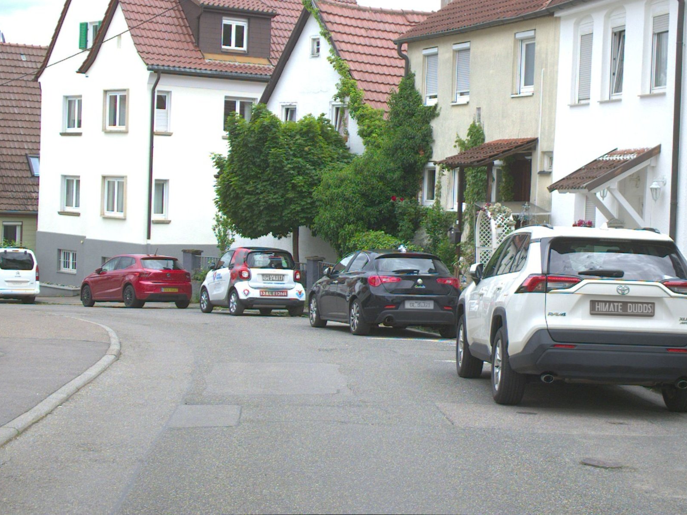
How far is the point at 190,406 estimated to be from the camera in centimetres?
1295

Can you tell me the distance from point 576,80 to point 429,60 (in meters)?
7.29

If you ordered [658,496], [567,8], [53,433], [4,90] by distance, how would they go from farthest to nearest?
1. [4,90]
2. [567,8]
3. [53,433]
4. [658,496]

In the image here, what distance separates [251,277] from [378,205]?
4.18 m

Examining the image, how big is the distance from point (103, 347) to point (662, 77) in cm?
1140

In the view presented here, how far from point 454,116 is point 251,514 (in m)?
26.6

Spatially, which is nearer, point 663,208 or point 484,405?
point 484,405

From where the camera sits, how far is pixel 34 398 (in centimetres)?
1256

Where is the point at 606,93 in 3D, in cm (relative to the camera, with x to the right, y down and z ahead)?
(486, -301, 2716)

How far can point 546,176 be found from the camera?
29.7m

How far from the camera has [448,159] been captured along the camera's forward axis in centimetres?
3432

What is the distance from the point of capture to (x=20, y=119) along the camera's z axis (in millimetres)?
59744

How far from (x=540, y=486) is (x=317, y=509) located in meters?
1.63

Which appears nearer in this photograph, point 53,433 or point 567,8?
point 53,433

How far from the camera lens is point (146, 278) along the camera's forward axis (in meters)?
38.2

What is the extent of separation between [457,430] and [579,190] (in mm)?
14248

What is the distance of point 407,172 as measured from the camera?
114 feet

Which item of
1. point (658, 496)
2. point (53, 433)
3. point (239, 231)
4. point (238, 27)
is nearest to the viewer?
point (658, 496)

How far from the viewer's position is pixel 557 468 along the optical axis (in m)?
9.85

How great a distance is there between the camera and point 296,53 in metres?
42.0

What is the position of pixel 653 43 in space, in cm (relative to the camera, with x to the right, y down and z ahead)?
(528, -363, 2508)

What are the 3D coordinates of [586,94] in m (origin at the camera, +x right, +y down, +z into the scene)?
(4.68, -3.12, 28.29)
